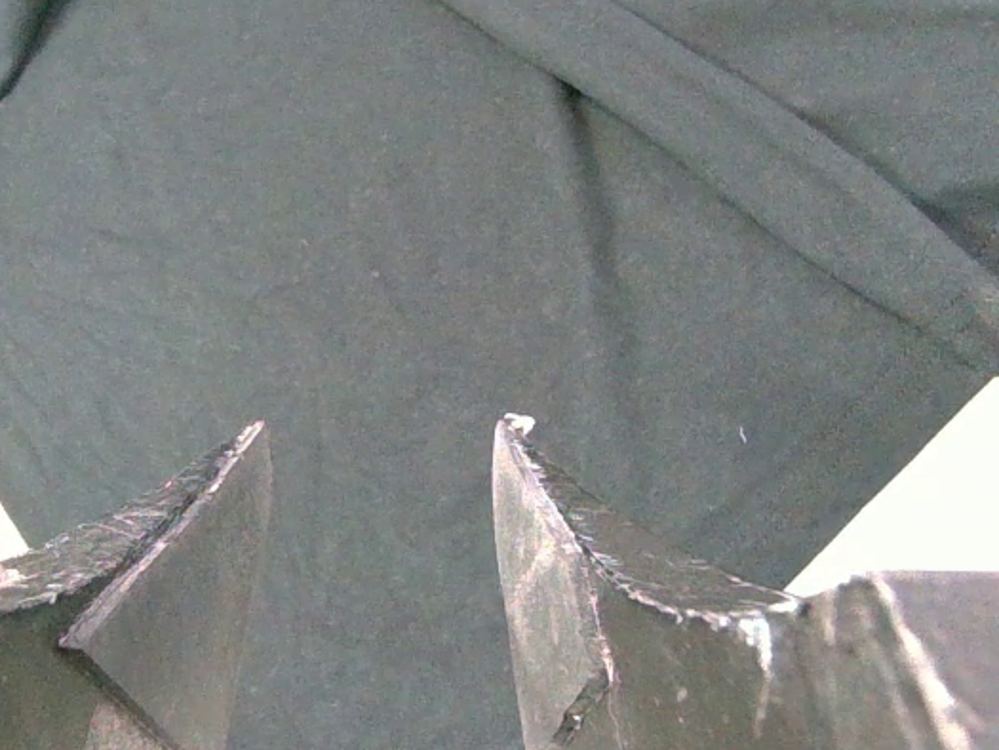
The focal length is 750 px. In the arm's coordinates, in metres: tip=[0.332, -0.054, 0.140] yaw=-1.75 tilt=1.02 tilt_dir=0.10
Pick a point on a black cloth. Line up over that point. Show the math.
Black cloth: at (372, 176)
Going straight down, the gripper lands at: (544, 432)
Gap right in the image ≈ -0.068 m
Gap up in the image ≈ 0.101 m
Image right, in the arm's axes = (cos(yaw), sin(yaw)) = (cos(-1.75), sin(-1.75)) = (-0.178, -0.984)
Image up, in the arm's axes = (-sin(yaw), cos(yaw)) = (0.984, -0.178)
Move = gap right × image right + gap up × image up = -0.068 × (-0.178, -0.984) + 0.101 × (0.984, -0.178) = (0.111, 0.049) m
New position = tip + move = (0.332, -0.054) + (0.111, 0.049) = (0.443, -0.005) m
Length of the move = √(0.111² + 0.049²) = 0.121 m
Already lined up (within 0.02 m)? 0.121 ≥ 0.02, so no
